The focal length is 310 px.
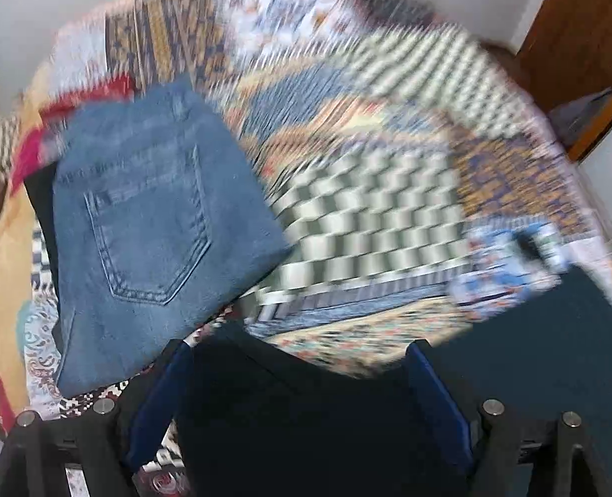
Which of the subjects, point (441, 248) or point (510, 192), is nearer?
point (441, 248)

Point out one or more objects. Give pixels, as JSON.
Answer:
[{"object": "pants", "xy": [571, 365]}]

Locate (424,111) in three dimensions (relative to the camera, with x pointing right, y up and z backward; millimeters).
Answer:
(111, 128, -251)

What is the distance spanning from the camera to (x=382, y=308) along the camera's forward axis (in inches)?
7.71

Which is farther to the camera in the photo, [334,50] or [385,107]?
[334,50]

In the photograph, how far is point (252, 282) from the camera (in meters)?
0.18

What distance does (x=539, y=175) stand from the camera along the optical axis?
32.0cm

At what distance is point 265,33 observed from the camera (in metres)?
0.38

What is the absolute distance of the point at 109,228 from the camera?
233 millimetres

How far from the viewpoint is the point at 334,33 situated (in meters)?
0.36

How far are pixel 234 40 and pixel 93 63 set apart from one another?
222 mm

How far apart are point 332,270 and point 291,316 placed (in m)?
0.04

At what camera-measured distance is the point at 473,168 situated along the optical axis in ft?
0.83

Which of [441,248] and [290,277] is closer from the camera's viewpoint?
[290,277]

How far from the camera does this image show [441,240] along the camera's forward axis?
0.23 metres

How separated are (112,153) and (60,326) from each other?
0.18 meters

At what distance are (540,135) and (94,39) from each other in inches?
27.88

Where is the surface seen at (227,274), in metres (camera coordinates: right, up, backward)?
(-0.051, -0.016, -0.192)
